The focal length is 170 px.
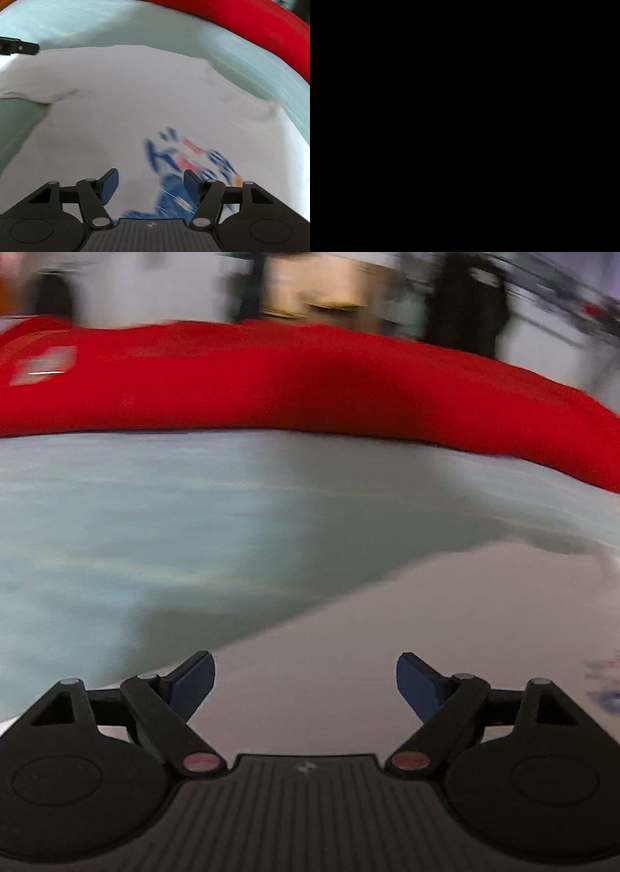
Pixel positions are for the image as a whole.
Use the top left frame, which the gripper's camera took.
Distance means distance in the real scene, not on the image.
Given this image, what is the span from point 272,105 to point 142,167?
276 millimetres

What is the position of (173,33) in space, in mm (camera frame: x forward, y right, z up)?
(353, 45, 215)

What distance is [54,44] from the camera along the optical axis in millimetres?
306

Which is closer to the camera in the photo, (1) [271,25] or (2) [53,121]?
(2) [53,121]

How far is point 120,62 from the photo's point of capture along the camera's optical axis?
0.909 feet

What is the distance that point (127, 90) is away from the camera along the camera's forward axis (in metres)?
0.24

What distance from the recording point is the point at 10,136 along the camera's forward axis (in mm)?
190

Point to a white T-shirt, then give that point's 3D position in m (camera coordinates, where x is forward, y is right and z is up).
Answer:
(112, 90), at (0.242, -0.063, 0.053)

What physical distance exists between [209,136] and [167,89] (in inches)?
3.75

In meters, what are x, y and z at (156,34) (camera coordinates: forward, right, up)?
(0.345, 0.004, 0.209)

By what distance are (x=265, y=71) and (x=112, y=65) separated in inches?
13.70

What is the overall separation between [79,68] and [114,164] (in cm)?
18.4

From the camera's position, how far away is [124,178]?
0.600 feet

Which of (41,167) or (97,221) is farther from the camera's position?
(41,167)

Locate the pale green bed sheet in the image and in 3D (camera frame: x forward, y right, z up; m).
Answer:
(89,19), at (0.366, -0.175, 0.287)

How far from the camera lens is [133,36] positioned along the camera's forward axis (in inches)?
13.08

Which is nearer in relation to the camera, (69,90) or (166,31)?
(69,90)

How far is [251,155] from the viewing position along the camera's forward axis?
213 millimetres

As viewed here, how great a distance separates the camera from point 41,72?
0.26 m
